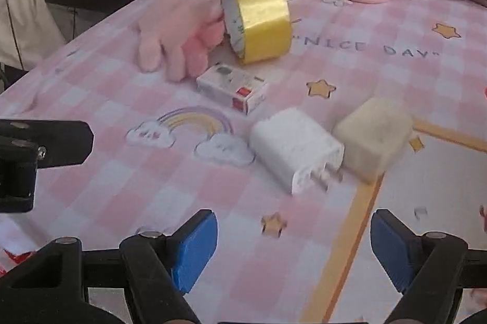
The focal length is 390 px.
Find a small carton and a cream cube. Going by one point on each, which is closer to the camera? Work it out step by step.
Small carton: at (232, 88), depth ≈ 31.1 cm
Cream cube: at (374, 136), depth ≈ 25.7 cm
Comparison: 25.7 < 31.1
Closer to the camera: cream cube
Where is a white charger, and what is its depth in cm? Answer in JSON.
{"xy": [294, 150], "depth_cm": 24.8}
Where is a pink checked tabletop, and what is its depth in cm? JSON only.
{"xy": [107, 152], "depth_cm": 27.5}
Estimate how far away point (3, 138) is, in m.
0.11
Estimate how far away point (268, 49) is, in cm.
33.3
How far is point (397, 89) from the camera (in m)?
0.34
